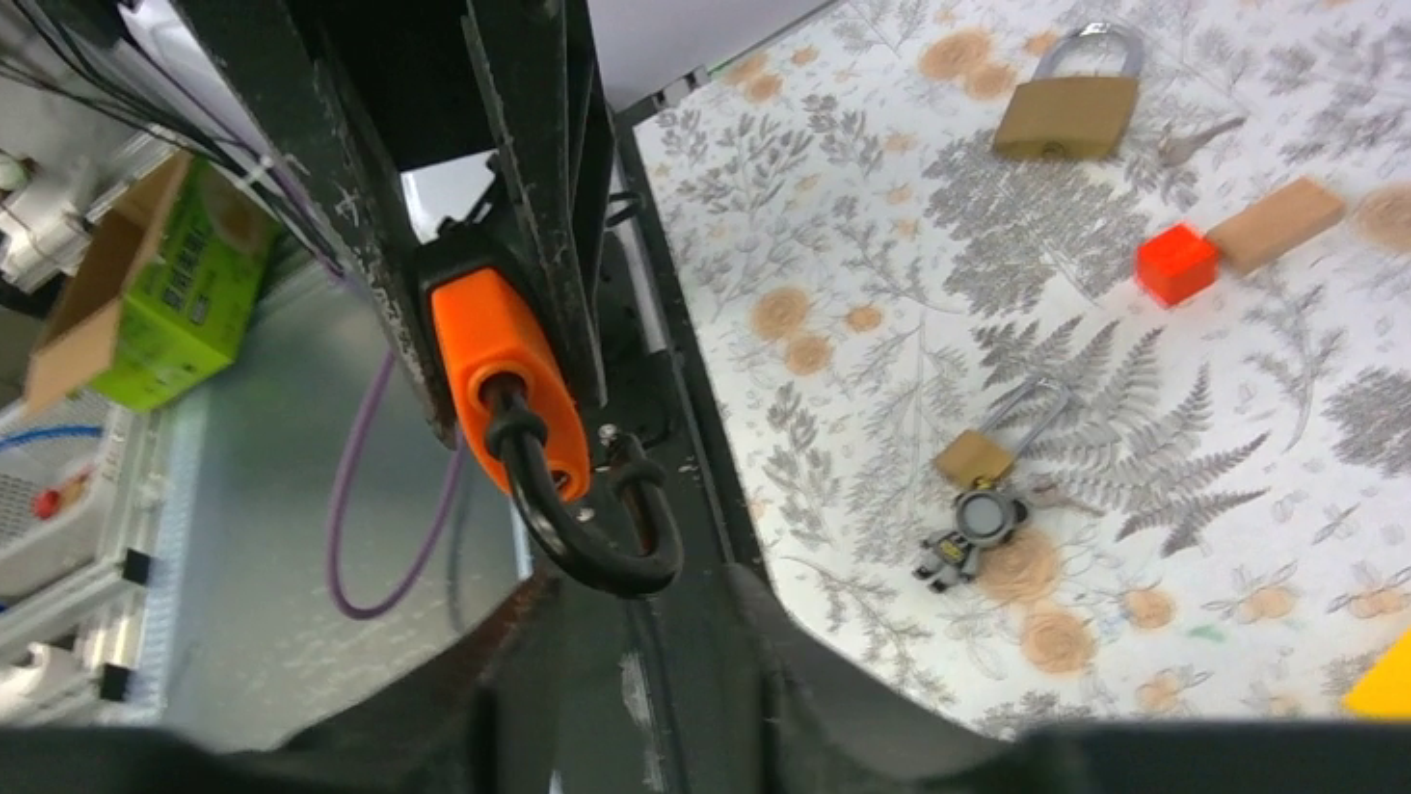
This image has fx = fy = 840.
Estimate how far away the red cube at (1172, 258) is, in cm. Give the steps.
True size ~ 3.4 cm
Edges: (1158, 235), (1195, 294)
Size in the image = sqrt((1195 - 1158)**2 + (294 - 235)**2) = 70 px
Distance = focal length * true size / size in the image = 840 * 3.4 / 70 = 40.8 cm
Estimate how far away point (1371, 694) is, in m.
0.299
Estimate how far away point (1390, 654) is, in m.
0.302
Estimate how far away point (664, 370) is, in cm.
54.2
